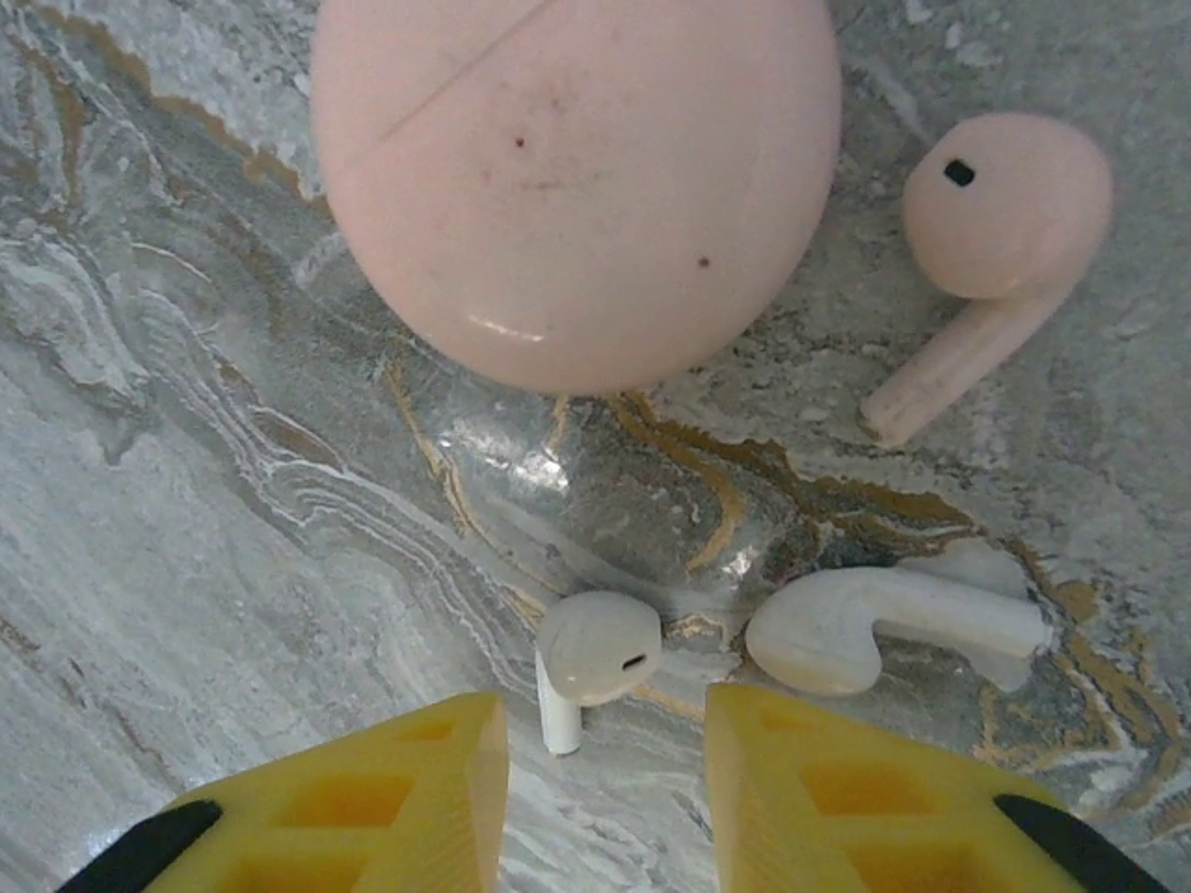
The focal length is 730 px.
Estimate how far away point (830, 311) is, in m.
0.078
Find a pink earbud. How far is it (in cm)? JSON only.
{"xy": [996, 242], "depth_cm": 6.0}
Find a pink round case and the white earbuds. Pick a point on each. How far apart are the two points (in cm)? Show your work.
Pink round case: at (577, 177), depth ≈ 6.0 cm
White earbuds: at (596, 650), depth ≈ 9.4 cm
Gap across the image ≈ 4.9 cm
Depth gap = 9.4 - 6.0 = 3.4 cm
Straight-line distance = √(gap across the image² + depth gap²) = √(4.9² + 3.4²) = 6.0 cm
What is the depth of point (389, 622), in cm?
11.9
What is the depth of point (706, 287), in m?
0.062
